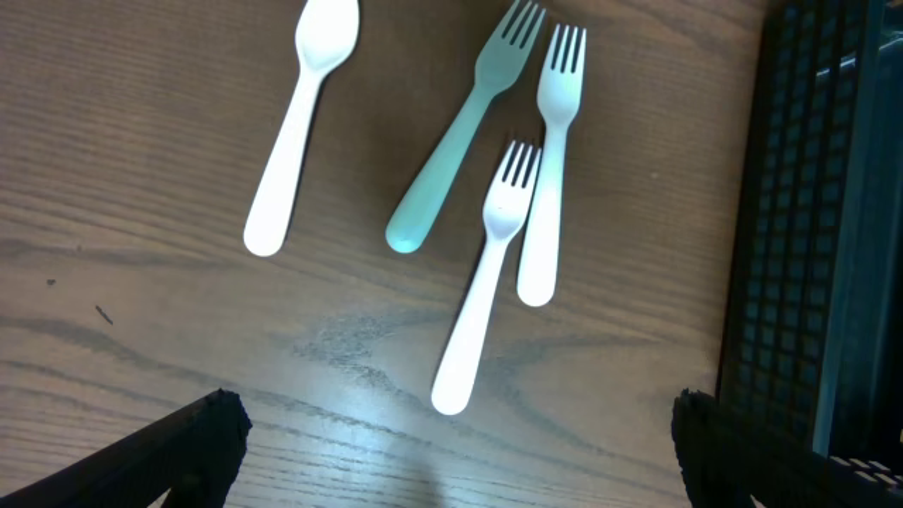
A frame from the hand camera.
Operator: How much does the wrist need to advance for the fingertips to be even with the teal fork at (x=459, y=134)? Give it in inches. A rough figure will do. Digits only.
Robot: 8
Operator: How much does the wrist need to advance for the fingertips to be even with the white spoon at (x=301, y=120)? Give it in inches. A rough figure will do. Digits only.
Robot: 8
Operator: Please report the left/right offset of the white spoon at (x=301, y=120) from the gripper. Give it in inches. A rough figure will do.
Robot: left 3
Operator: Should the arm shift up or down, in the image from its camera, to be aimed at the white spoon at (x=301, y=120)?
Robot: up
